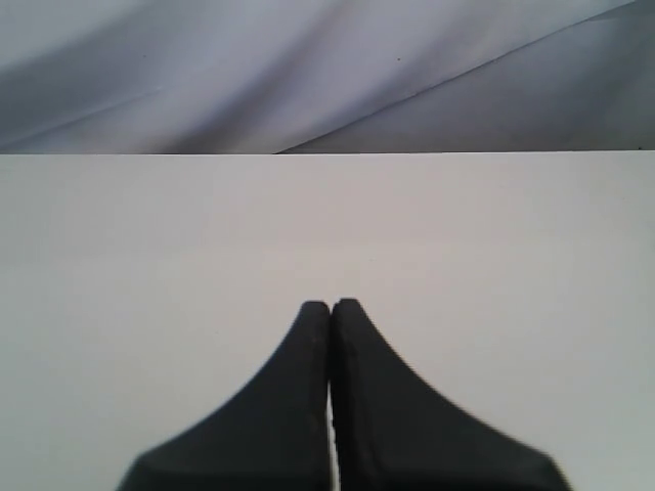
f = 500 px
Seen from the camera, point (114, 170) lies at a depth of 64.1cm.
Point (68, 296) sits 42.5cm from the camera.
The Euclidean distance from point (114, 170) to point (590, 467) measures 58.4cm.
Point (590, 467) sits 29.4cm from the camera.
Point (184, 324) appears at a camera distance of 39.6cm.
Checking point (548, 285) against point (108, 162), the one with less depth is point (548, 285).
